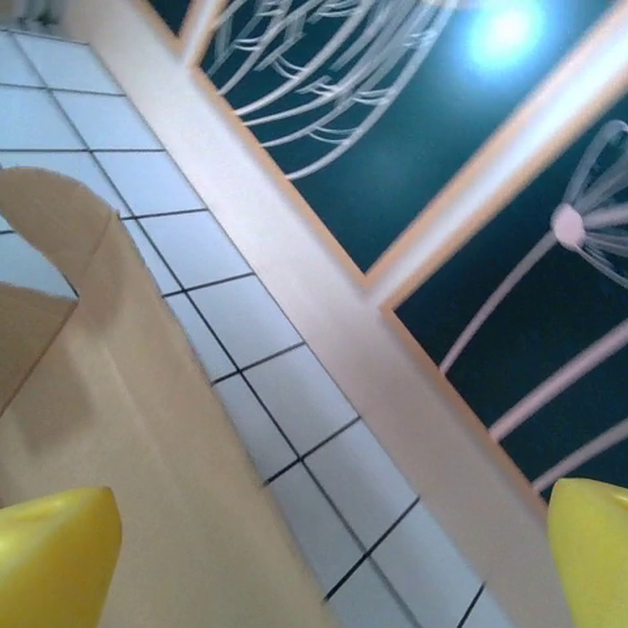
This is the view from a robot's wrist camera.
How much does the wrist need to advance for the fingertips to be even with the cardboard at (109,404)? Roughly 0.086 m.
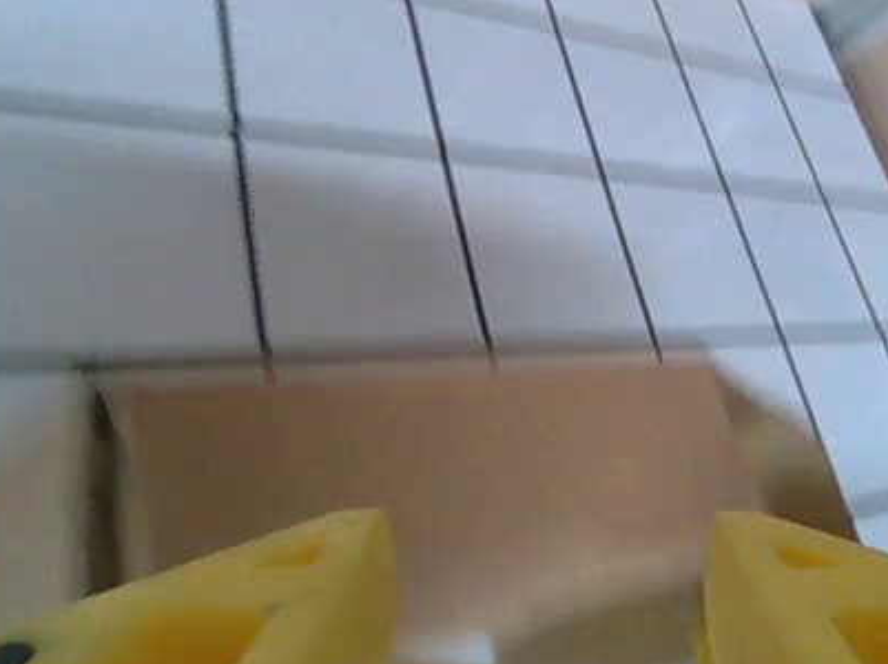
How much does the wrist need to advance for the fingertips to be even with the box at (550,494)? Roughly 0.069 m.
